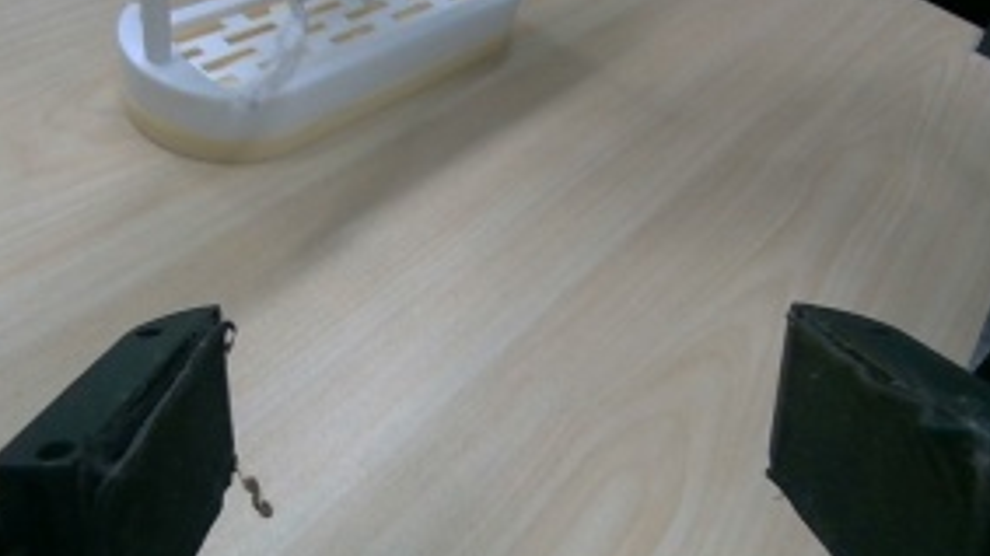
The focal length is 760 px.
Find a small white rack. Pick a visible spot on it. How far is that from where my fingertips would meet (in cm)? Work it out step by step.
Where the fingertips would meet: at (509, 344), depth ≈ 11.4 cm
Small white rack: at (386, 43), depth ≈ 25.3 cm
Ahead = object depth - fingertip depth = 25.3 - 11.4 = 13.9 cm
Right of the fingertips ≈ -2.9 cm
Down from the fingertips ≈ -9.1 cm
Distance = √(ahead² + right² + down²) = √(13.9² + (-2.9)² + (-9.1)²) = 16.9 cm
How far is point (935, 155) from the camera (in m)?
0.333
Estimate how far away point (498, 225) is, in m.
0.243
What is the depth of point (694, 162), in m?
0.290
